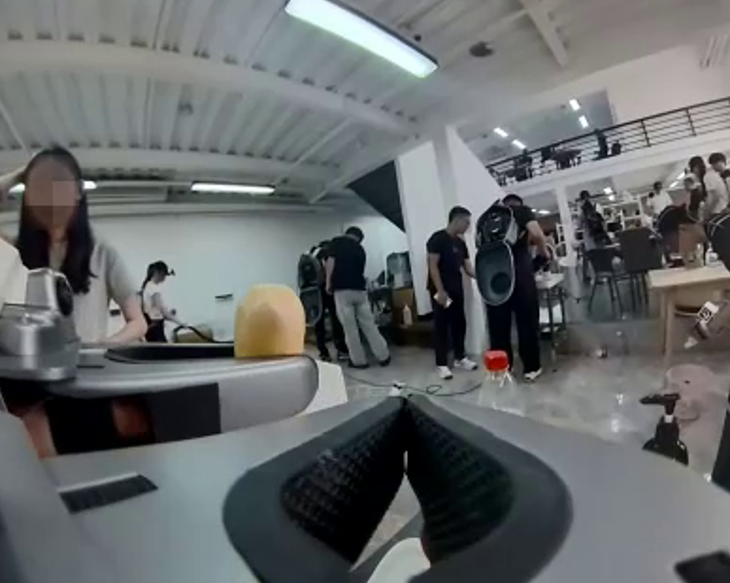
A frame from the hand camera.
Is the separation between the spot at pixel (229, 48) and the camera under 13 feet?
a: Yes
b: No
a
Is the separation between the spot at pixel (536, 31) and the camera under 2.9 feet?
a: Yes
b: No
b
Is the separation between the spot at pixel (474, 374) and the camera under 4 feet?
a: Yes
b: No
b
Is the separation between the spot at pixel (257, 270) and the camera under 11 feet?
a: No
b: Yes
a
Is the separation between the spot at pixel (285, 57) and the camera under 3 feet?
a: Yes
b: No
b
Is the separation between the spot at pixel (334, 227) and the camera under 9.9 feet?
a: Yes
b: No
b
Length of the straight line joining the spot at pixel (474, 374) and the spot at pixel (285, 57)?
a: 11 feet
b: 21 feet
a
